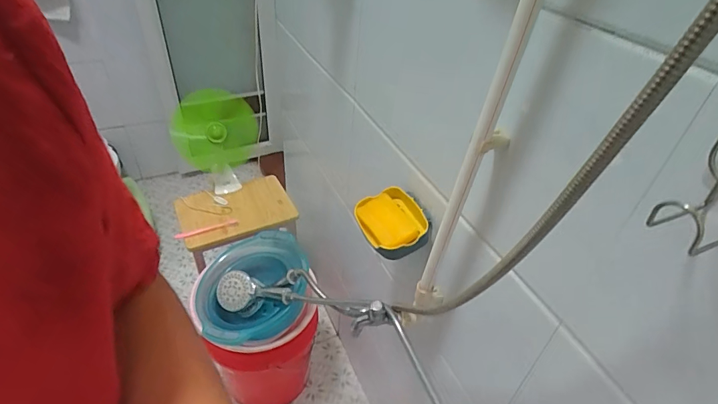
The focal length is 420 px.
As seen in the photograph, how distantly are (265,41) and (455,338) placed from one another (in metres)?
1.745

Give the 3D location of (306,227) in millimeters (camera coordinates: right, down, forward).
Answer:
(-233, 111, 1845)

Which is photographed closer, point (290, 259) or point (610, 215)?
point (610, 215)

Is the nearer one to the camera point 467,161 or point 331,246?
point 467,161

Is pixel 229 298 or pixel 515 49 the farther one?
pixel 229 298

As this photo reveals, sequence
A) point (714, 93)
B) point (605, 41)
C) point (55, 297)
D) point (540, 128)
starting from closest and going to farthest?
1. point (55, 297)
2. point (714, 93)
3. point (605, 41)
4. point (540, 128)

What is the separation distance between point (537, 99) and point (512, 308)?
289 millimetres

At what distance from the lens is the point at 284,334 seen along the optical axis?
3.369 ft

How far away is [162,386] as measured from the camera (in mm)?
291

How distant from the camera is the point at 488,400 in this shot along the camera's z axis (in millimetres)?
736

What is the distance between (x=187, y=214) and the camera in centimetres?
131.3

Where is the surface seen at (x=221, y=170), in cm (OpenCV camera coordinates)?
(-48.8, -11.0, 147.5)

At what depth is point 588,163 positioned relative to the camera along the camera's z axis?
0.299 metres

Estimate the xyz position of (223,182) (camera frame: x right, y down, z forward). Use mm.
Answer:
(-469, -68, 1440)

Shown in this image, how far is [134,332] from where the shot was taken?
0.992 ft

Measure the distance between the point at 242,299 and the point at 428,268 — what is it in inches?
23.42

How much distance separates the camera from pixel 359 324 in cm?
75.4

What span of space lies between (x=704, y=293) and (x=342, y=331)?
125.8 cm

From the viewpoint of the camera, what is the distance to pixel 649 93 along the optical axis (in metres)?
0.254

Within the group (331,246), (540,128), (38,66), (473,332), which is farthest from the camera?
(331,246)

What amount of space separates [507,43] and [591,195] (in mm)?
170

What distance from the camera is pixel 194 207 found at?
1346mm
